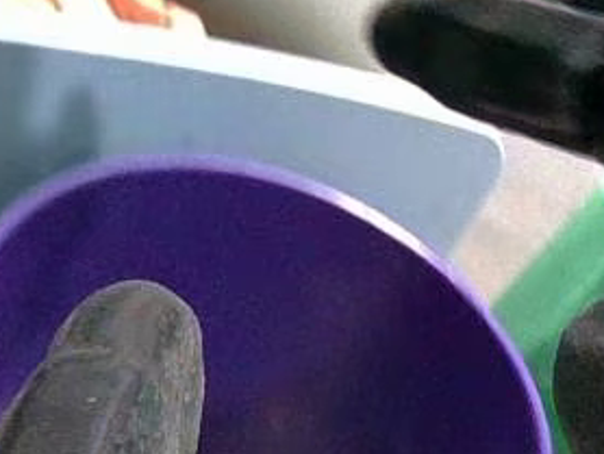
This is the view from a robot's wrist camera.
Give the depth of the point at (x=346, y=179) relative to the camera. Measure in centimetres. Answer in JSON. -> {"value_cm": 55.0}
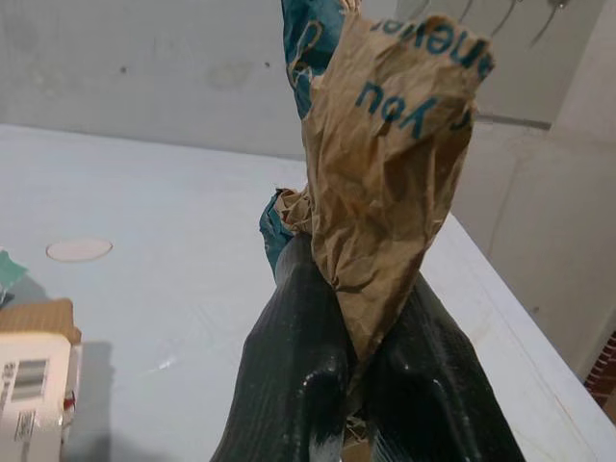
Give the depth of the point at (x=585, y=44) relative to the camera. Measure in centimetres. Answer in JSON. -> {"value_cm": 64.5}
